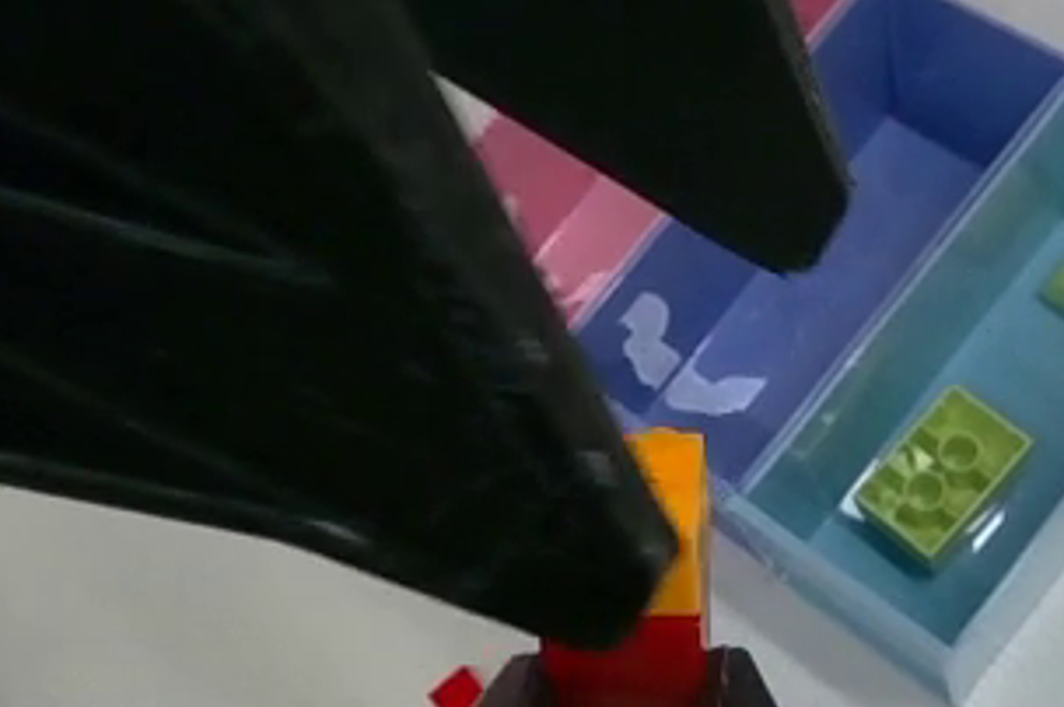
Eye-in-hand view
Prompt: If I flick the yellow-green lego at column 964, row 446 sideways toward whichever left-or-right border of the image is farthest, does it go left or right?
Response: left

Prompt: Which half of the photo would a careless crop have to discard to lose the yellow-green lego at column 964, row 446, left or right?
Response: right

